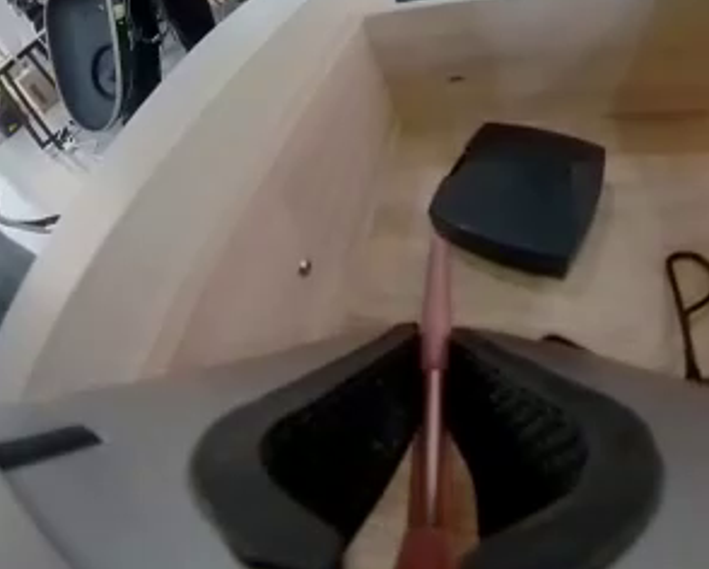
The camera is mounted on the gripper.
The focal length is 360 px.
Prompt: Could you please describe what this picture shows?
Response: A gripper with black-lined fingers holds a slender pinkish object above a pale wooden compartment containing a dark, flat object and a thin black loop.

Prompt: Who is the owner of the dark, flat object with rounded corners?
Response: The photo does not reveal who owns that object.

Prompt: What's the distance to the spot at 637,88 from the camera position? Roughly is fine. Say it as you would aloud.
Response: thirteen centimetres

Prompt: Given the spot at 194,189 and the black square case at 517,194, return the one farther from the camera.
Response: the black square case at 517,194

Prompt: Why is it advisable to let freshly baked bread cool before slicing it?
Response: Cooling allows the crumb to set, so the bread slices cleanly and does not become gummy.

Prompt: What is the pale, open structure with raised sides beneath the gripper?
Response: A wooden drawer or tray

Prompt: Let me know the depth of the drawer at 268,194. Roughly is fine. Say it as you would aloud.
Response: twelve centimetres

